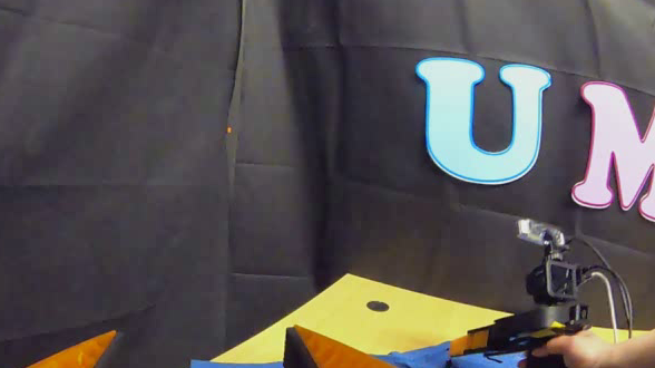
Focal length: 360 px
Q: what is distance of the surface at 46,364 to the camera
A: 7.8 centimeters.
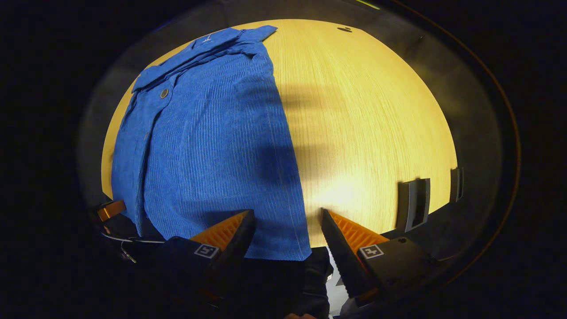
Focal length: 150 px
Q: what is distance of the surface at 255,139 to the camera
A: 14.5 centimeters.
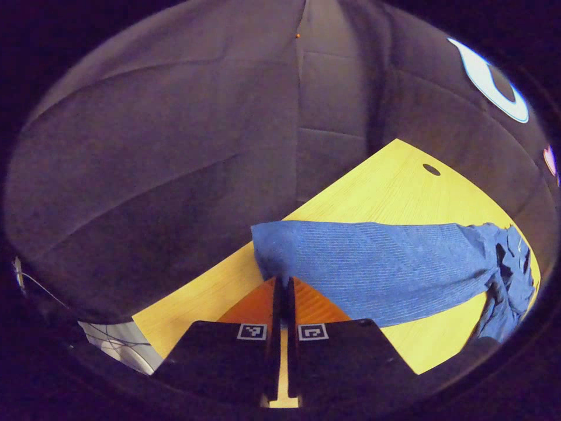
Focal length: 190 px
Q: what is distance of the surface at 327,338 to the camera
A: 6.0 centimeters.
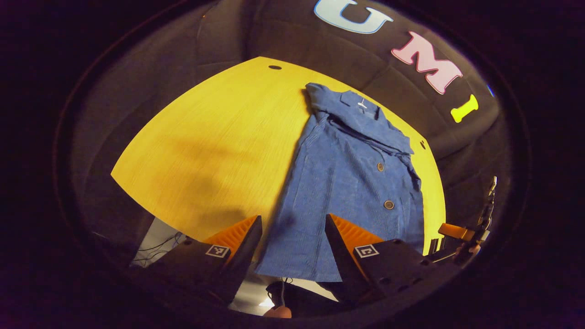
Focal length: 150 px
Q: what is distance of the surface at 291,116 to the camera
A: 29.9 centimeters.
